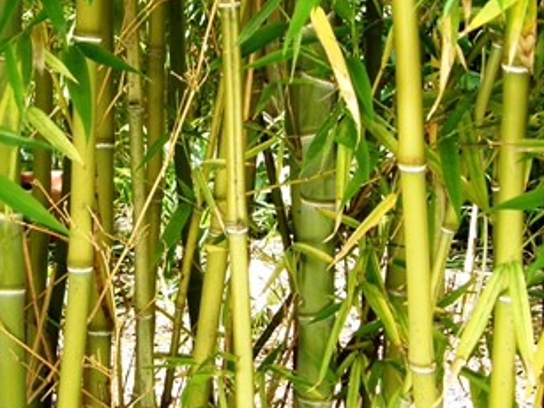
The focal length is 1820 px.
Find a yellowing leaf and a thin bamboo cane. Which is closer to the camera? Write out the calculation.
Yellowing leaf: at (336, 62), depth ≈ 147.5 cm
Thin bamboo cane: at (315, 195), depth ≈ 166.6 cm
Comparison: 147.5 < 166.6
Answer: yellowing leaf
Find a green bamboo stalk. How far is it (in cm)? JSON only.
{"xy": [4, 161], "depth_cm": 163.8}
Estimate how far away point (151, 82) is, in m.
1.819
